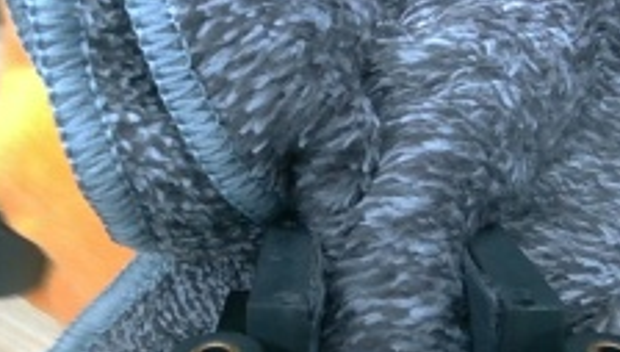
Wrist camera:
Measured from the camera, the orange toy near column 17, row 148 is 131 millimeters away.
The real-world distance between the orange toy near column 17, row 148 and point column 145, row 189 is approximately 59 millimeters.
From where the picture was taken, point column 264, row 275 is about 79 millimeters away.
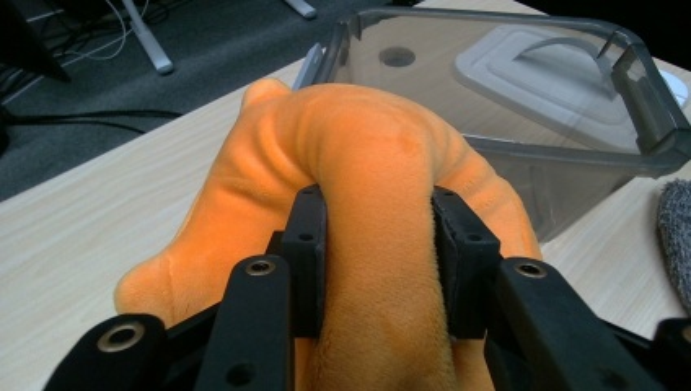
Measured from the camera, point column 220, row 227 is 136 millimeters away.
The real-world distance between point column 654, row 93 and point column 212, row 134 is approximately 405 millimeters.
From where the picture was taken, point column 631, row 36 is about 272 millimeters away.
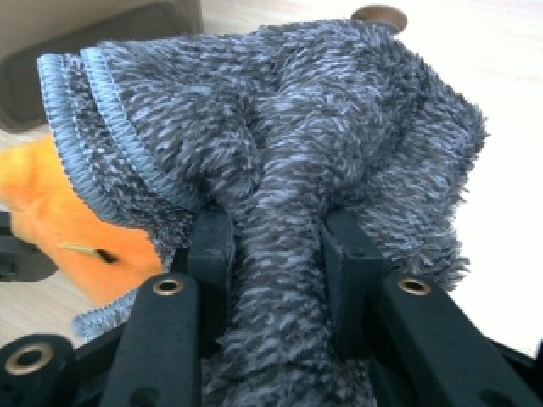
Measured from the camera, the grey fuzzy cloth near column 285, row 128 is 94 millimeters away.
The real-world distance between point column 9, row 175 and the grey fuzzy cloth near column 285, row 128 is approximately 91 millimeters.
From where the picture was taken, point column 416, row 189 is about 109 millimeters away.
